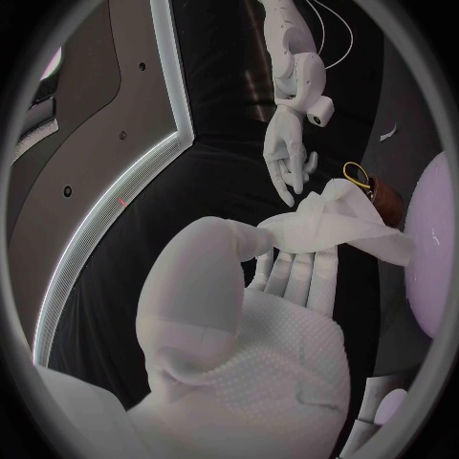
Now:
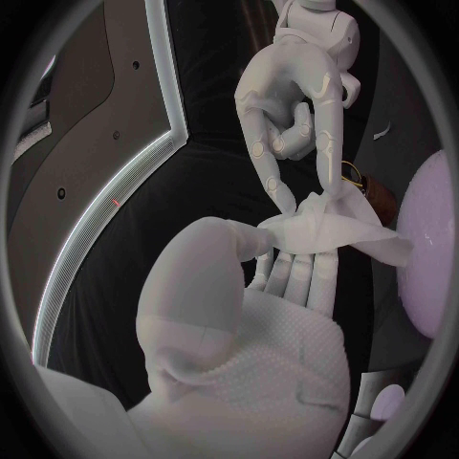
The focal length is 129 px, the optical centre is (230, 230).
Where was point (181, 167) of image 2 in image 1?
[187, 168]
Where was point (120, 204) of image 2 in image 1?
[125, 203]
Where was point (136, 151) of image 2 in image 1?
[142, 152]
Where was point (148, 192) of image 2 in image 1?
[154, 192]
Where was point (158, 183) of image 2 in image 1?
[164, 183]
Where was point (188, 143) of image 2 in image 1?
[194, 145]
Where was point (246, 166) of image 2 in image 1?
[251, 168]
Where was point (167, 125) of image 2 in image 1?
[174, 127]
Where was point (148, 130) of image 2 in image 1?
[154, 131]
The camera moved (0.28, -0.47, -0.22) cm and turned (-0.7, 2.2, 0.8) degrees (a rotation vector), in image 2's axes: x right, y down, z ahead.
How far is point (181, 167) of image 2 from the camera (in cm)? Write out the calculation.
Same point in image 1: (187, 168)
Lens distortion: too large to triangulate
Estimated depth ≈ 113.6 cm
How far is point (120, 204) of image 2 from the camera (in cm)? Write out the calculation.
Same point in image 1: (125, 203)
Lens distortion: too large to triangulate
Estimated depth ≈ 96.2 cm
